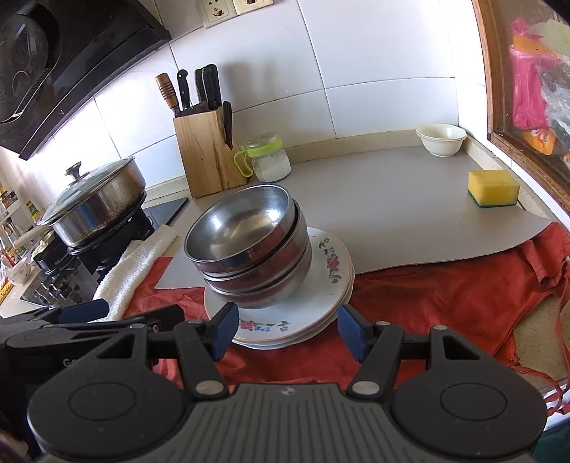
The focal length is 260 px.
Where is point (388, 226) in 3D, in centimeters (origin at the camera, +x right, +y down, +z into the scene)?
(14.5, -3.0, 35.8)

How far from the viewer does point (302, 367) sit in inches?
9.15

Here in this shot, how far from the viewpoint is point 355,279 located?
299mm

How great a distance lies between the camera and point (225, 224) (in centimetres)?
27.6

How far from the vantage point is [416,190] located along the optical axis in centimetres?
41.0

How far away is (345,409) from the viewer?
0.05 meters

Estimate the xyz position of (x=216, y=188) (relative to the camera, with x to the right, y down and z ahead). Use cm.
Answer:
(-17.8, -15.0, 64.1)

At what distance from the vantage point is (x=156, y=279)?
1.377ft

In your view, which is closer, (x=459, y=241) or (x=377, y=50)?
(x=459, y=241)

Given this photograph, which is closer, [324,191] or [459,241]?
[459,241]

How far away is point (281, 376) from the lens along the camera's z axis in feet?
0.76

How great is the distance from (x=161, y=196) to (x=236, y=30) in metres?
0.56

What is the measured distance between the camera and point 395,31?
1.310 ft

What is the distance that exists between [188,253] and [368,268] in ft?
0.67

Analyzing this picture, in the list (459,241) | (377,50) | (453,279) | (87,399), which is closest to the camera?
(87,399)

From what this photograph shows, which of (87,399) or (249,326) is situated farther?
(249,326)

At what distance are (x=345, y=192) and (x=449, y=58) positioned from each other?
0.43 metres

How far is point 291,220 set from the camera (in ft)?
0.76

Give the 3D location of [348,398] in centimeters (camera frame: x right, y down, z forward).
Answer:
(1.4, 3.5, 5.3)

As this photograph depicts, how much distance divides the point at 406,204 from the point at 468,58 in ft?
1.21

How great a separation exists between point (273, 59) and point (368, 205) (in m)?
0.41

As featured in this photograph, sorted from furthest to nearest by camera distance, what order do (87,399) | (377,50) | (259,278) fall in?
(377,50), (259,278), (87,399)

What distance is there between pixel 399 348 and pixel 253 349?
0.699ft
